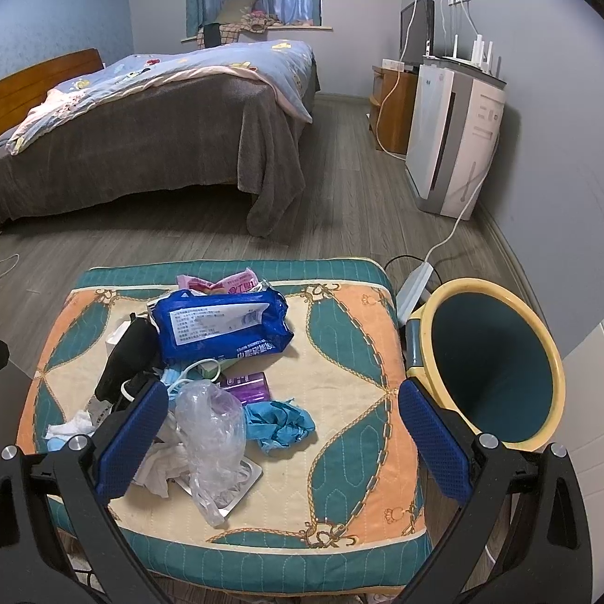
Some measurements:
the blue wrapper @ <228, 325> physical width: 69 millimetres
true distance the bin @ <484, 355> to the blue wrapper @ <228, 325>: 434 millimetres
